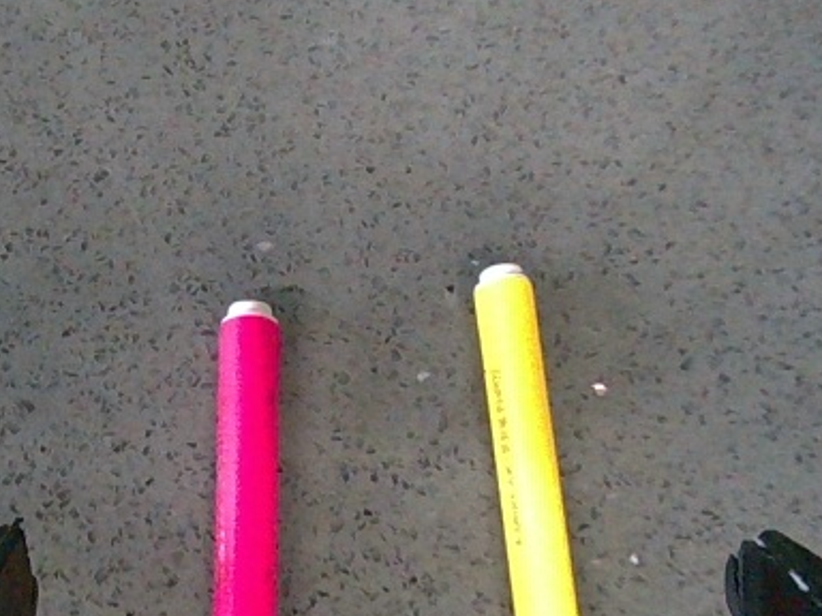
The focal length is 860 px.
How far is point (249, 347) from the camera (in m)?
0.217
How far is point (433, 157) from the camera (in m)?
0.246
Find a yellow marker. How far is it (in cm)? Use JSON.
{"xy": [506, 315], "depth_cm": 21.9}
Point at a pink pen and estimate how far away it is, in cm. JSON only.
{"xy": [249, 332], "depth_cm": 21.8}
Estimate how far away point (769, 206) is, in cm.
23.9
